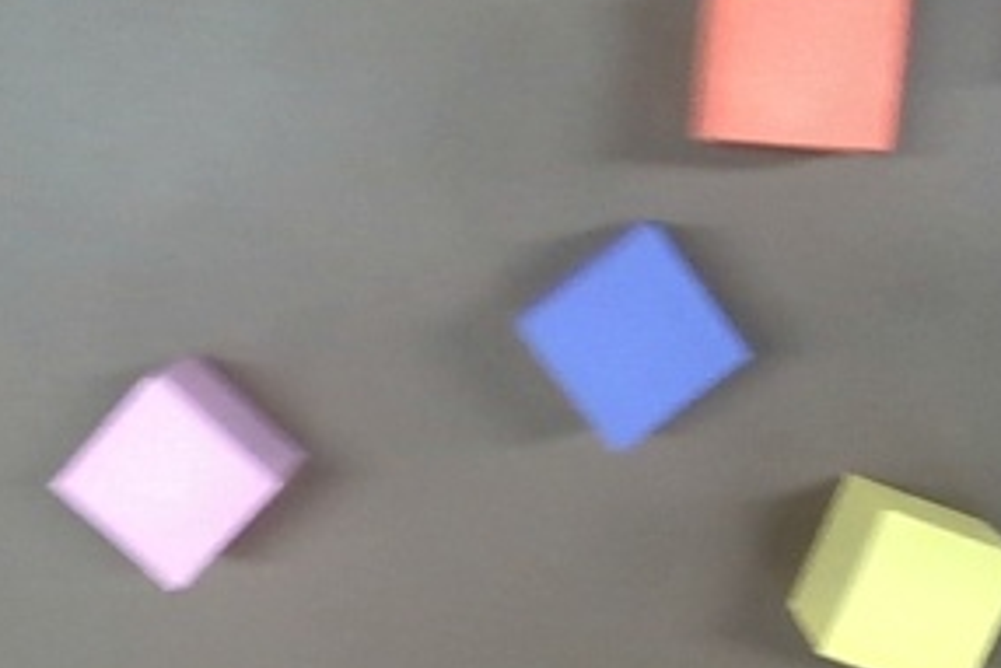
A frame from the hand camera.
- I'm wondering whether the purple block at (180,466) is less wide than 1.8 inches. (yes/no)
- no
- Depth reading at the purple block at (180,466)?
- 20.3 inches
- How far does the yellow block at (904,596) sit from the purple block at (180,466)?
- 11.0 inches
